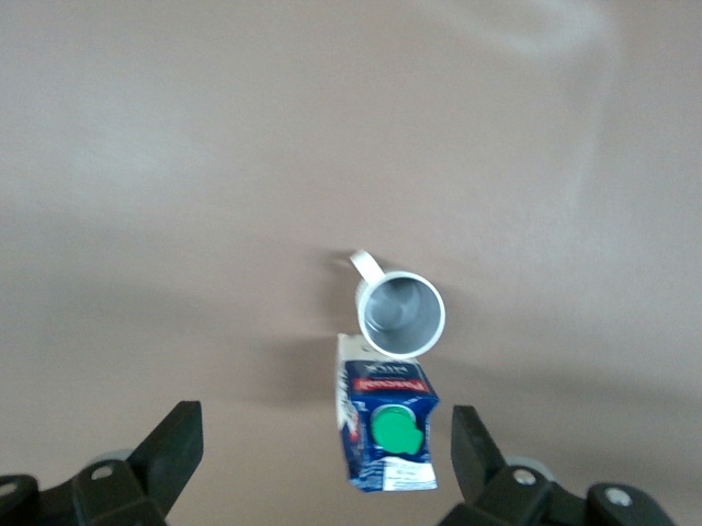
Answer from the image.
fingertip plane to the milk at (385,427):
0.138 metres
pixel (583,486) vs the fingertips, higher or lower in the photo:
lower
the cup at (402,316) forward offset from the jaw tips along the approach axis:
0.334 metres
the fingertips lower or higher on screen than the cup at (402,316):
lower
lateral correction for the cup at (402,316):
right: 0.065 metres
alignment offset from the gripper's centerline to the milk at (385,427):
right: 0.033 metres and down: 0.066 metres
